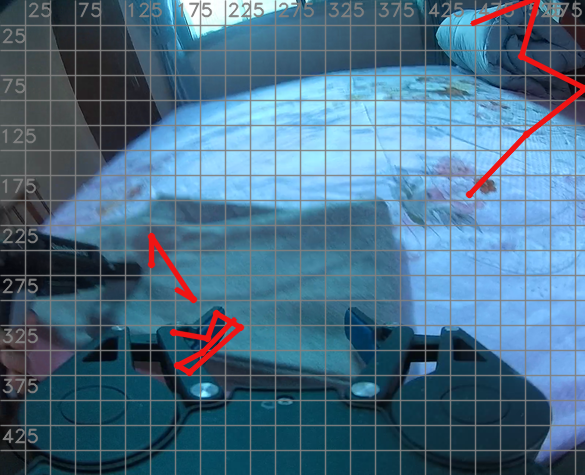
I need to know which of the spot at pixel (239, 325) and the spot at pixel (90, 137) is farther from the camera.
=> Looks like the spot at pixel (90, 137).
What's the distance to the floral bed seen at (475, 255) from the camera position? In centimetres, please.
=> Depth: 19.1 centimetres.
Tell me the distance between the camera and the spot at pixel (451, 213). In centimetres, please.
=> Roughly 23.4 centimetres from the viewpoint.
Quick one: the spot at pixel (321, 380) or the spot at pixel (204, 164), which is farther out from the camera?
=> The spot at pixel (204, 164), by depth.
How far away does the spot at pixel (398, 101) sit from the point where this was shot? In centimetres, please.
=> Around 52.6 centimetres.
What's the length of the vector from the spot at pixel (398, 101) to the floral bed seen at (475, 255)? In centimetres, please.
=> It's about 49.3 centimetres.
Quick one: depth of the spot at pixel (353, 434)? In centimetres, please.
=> That's 4.3 centimetres.
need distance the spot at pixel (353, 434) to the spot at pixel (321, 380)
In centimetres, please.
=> Close to 9.4 centimetres.
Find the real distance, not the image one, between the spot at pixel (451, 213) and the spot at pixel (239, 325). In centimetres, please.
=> Looks like 22.2 centimetres.
